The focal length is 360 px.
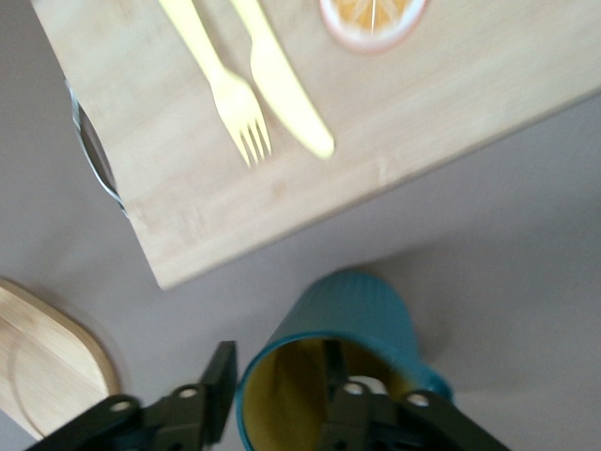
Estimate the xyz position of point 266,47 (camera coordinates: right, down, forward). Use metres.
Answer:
(-0.022, -0.107, 0.215)

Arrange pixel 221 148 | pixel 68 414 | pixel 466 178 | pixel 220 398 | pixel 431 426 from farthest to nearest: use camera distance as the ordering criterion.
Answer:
pixel 68 414 → pixel 221 148 → pixel 466 178 → pixel 220 398 → pixel 431 426

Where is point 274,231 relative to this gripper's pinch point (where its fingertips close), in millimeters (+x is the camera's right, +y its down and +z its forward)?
(-8, -57, 77)

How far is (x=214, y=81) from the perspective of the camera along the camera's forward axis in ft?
0.73

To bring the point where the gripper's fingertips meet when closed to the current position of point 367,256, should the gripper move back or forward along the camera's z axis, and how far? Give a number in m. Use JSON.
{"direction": "forward", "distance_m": 0.063}

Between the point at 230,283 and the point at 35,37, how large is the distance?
251 millimetres

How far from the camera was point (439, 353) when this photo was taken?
0.22m

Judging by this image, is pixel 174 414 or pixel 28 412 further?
pixel 28 412

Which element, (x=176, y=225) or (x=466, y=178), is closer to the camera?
(x=466, y=178)

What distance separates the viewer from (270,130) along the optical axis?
0.22 metres

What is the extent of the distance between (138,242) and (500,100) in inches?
10.43

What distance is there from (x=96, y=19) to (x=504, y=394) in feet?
1.17

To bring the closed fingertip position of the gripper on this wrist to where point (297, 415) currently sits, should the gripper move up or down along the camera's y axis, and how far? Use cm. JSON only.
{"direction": "down", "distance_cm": 3.9}

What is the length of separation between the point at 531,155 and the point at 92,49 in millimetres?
288

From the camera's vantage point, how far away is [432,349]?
224mm

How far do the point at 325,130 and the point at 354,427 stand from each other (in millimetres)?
163

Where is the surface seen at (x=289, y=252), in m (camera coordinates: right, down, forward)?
(-0.009, 0.017, 0.245)

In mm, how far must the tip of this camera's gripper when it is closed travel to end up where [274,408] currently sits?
34

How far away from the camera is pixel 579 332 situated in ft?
0.64

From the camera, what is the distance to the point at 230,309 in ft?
0.88

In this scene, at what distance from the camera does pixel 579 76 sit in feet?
0.56

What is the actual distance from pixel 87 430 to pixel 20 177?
0.32 metres

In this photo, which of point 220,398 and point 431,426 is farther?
point 220,398

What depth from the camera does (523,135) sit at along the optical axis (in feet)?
0.62

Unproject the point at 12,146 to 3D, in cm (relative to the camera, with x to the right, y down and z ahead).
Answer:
(-25.8, -7.2, 32.0)

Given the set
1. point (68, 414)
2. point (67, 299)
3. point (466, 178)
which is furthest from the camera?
point (68, 414)

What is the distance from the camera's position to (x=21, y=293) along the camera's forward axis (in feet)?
1.16
